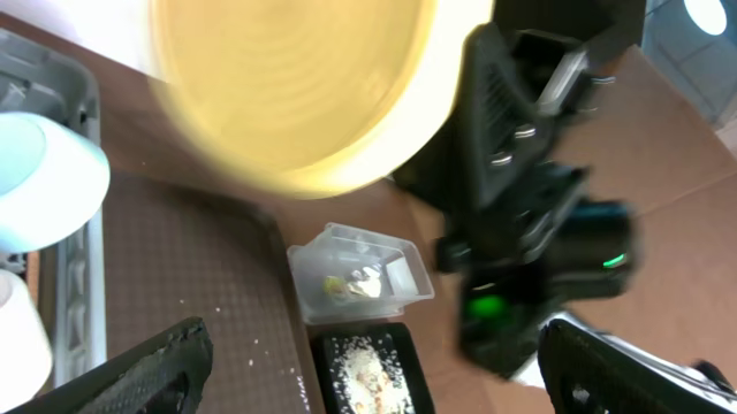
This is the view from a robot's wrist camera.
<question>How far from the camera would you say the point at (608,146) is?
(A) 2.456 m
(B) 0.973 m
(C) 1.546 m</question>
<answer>B</answer>
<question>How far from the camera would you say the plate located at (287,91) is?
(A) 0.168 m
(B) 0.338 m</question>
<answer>A</answer>
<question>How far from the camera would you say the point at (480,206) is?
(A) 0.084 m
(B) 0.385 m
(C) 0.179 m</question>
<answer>C</answer>
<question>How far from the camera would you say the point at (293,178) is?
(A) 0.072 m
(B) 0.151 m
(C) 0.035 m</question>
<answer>B</answer>
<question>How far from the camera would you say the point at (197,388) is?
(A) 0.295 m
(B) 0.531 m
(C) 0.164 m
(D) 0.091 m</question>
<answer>D</answer>
